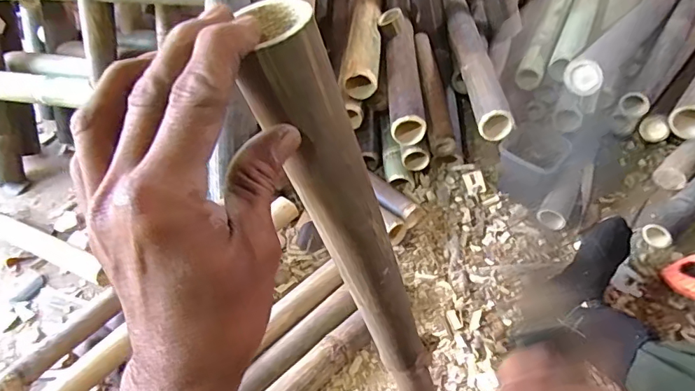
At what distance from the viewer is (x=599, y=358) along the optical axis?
2.206ft

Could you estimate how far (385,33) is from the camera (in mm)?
1116

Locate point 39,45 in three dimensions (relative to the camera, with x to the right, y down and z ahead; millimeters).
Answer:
(-785, -381, 1221)

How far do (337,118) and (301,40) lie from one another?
4.9 centimetres

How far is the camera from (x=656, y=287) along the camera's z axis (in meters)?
0.816

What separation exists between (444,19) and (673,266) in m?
0.744

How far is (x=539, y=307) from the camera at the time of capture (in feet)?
2.494

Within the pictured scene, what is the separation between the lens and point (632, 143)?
1041 millimetres

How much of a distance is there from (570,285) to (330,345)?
397 millimetres

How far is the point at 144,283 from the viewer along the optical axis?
190 millimetres

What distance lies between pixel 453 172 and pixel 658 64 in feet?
1.685

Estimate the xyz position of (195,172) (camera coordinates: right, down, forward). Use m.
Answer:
(-0.062, -0.009, 0.192)

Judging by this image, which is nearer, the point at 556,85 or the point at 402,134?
the point at 402,134

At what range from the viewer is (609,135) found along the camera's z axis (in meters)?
1.040

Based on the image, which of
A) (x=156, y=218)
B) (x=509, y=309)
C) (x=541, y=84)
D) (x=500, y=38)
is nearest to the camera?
(x=156, y=218)

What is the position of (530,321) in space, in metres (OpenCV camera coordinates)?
(0.293, 0.202, 0.747)

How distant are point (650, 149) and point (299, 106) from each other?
3.443 feet

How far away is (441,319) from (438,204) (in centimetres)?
27.4

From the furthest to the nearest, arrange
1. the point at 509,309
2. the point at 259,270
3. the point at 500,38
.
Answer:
the point at 500,38, the point at 509,309, the point at 259,270

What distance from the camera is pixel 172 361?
19.6cm

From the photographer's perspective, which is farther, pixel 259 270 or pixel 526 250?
pixel 526 250

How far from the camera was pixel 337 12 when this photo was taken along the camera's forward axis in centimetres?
141.5

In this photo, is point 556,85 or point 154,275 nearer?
point 154,275
